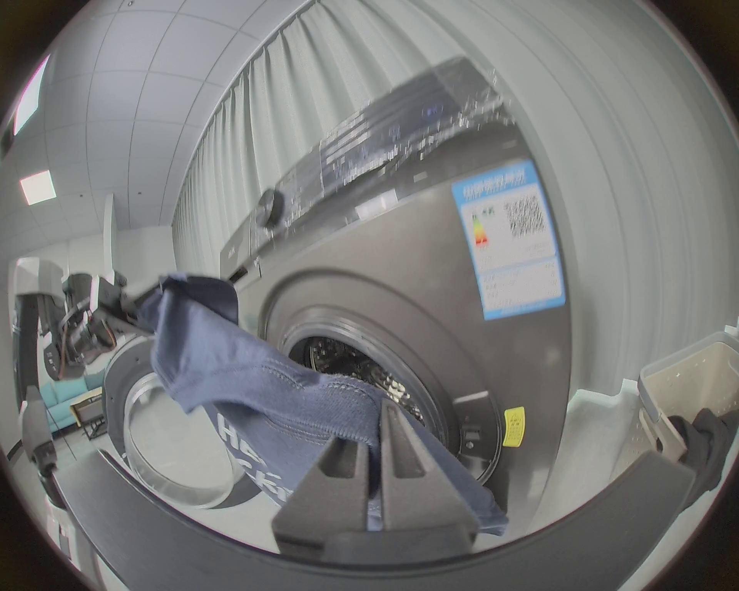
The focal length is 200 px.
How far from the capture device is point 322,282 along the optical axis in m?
0.25

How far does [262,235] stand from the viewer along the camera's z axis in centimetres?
28.1

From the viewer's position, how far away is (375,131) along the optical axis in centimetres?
15.8

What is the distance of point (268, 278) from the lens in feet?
1.00

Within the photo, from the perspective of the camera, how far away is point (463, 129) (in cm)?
11.7

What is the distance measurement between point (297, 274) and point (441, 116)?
9.51 inches

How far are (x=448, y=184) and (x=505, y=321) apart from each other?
0.392 feet

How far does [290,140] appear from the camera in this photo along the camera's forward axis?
0.87 m

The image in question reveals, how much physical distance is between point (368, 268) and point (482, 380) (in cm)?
15.5

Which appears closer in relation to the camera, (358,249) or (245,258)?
(358,249)

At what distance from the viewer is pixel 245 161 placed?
107.0cm

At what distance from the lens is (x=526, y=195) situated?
11.4 cm

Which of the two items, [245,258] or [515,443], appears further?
[245,258]

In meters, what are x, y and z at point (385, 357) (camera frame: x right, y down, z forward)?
(0.017, 0.072, 0.221)

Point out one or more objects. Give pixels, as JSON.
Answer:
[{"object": "dark garment", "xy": [704, 447]}]

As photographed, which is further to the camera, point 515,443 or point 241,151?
point 241,151

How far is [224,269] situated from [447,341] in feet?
1.56

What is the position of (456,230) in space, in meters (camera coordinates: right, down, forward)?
(0.069, -0.051, 0.148)
